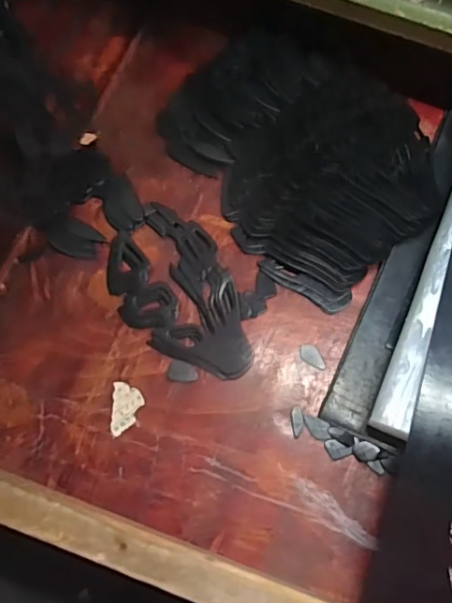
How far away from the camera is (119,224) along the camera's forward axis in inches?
21.30

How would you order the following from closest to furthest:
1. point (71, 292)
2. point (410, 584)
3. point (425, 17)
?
point (410, 584) → point (425, 17) → point (71, 292)

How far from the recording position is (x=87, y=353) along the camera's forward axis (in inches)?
20.29

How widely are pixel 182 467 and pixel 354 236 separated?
25.6 centimetres

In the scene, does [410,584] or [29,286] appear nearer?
[410,584]

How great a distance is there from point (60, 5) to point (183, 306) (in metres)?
0.385

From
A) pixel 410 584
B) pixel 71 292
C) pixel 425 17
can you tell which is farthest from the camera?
pixel 71 292

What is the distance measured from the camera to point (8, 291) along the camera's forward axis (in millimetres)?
538

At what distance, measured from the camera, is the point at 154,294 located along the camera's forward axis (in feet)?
1.703

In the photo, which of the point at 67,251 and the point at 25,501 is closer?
the point at 25,501

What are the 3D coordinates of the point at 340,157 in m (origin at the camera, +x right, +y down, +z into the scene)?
(0.112, -0.139, 0.504)

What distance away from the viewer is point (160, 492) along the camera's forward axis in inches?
18.53

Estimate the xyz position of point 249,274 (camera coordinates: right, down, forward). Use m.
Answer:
(0.025, -0.026, 0.516)

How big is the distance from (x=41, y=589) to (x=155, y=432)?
1.023 m

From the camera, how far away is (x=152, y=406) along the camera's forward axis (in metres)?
0.492

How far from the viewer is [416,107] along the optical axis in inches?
21.51

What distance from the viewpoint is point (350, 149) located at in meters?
0.506

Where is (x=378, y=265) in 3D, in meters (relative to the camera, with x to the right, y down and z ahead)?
(0.151, -0.036, 0.508)

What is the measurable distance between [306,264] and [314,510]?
0.709ft

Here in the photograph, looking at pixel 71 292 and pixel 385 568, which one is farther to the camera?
pixel 71 292

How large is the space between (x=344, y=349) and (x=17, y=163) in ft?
1.034

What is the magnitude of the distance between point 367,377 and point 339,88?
0.992 ft

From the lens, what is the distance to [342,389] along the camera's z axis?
47.1cm
